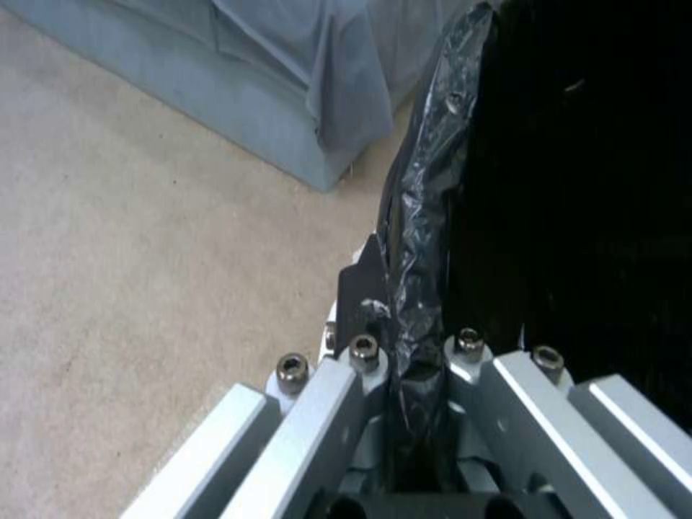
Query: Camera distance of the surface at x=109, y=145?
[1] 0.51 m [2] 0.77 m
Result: 2
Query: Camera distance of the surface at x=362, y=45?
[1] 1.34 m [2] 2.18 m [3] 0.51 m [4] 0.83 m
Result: 3
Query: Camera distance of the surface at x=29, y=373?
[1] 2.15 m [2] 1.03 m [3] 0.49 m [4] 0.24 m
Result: 3
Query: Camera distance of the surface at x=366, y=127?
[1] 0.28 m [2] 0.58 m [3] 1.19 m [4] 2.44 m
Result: 2
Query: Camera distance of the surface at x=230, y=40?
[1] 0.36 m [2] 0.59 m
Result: 2
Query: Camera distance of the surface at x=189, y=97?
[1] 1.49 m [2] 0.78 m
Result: 2
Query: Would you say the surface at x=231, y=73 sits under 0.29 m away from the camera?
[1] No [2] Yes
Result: 1
